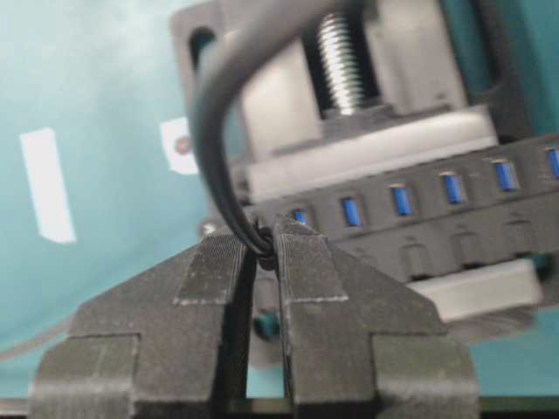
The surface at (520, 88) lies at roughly 0.270 m from the camera.
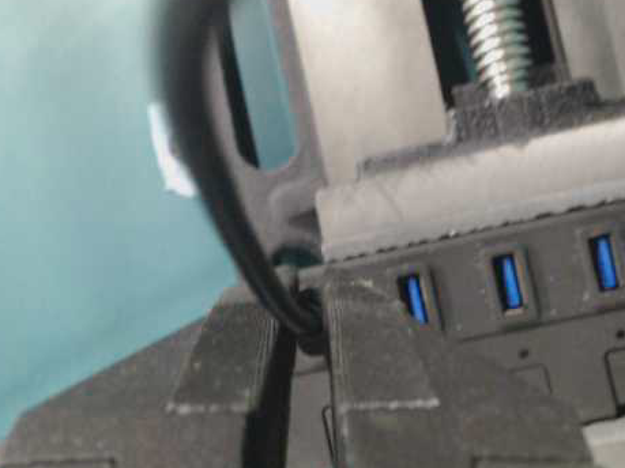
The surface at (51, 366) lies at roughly 0.265 m from the camera.
